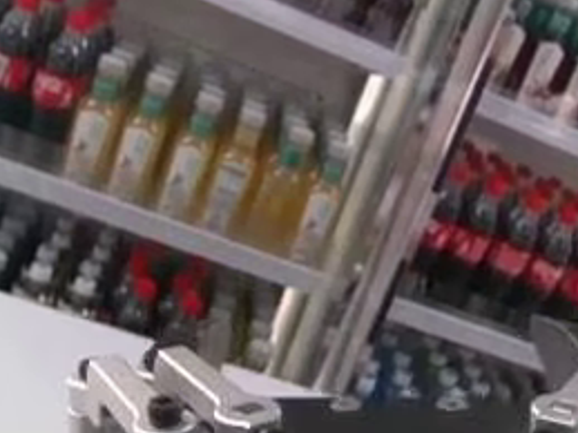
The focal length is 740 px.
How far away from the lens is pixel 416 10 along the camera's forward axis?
110.9 centimetres

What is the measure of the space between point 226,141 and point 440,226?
1.189ft

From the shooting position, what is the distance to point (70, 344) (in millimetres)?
584

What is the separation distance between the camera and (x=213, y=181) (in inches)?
44.64

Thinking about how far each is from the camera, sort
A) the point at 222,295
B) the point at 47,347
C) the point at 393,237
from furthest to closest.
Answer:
1. the point at 222,295
2. the point at 393,237
3. the point at 47,347

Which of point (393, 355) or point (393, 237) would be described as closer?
point (393, 237)

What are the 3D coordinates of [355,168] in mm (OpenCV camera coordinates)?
(108, -77, 1157)

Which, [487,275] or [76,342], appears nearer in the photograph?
[76,342]

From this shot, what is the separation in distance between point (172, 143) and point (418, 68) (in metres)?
0.39

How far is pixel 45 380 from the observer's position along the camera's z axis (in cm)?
53.2

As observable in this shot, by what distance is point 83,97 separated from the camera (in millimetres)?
1085

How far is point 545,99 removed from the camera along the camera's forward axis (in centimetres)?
116.6

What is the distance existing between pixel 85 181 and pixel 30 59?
19.2 cm

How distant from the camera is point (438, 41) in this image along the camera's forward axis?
1024 mm

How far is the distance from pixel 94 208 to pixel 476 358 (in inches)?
31.14

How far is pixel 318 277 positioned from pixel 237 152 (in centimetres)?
22.8

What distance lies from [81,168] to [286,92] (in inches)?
16.63

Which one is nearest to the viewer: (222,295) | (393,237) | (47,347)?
(47,347)

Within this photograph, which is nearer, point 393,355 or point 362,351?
point 362,351

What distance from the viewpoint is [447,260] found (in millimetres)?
1193

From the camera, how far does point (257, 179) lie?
1148 millimetres

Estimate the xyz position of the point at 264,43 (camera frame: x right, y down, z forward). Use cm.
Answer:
(-4.5, -33.1, 138.7)

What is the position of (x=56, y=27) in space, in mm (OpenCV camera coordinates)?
(-339, -277, 1081)
